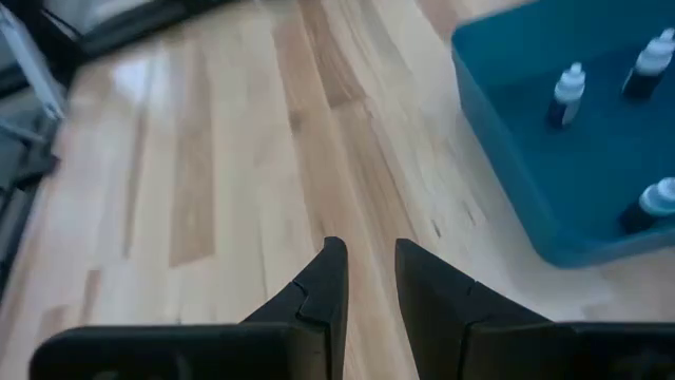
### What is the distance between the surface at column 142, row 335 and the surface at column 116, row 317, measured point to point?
Best guess: 31.8 cm.

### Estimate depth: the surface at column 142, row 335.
The camera is 3.5 cm from the surface at column 142, row 335.

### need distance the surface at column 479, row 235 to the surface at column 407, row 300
It's about 17.2 cm.

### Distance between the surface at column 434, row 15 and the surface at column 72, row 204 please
45.4 cm

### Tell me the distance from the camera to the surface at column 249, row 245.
It's roughly 29.0 cm from the lens.

